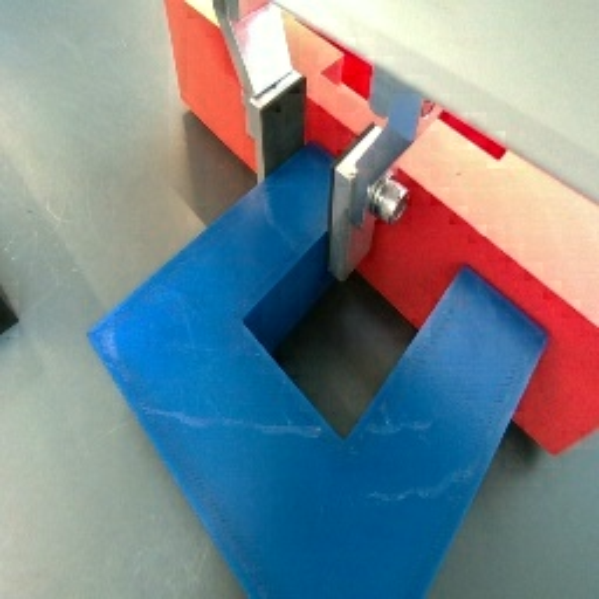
Q: In three-dimensional space, how far apart are pixel (389,389) and pixel (485,377), in millimeters? Just the number.
A: 28
Q: Give me the range from the camera to pixel (478,157). [millimeters] Just the number.
A: 131
Q: How long would a straight line from pixel (200,47) to pixel (478,157) be, in millimeters? Just the number.
A: 135
Q: Can you measure pixel (265,420) to pixel (87,281), in millimeters? Just the number.
A: 112
Q: I need to know which of pixel (207,19) and pixel (485,377) is farther from the camera.
A: pixel (207,19)
Q: which of pixel (200,47) and pixel (389,389) does the camera see from farther away
A: pixel (200,47)
Q: pixel (87,281) further from lens than pixel (265,420)
Reply YES or NO.
A: YES.
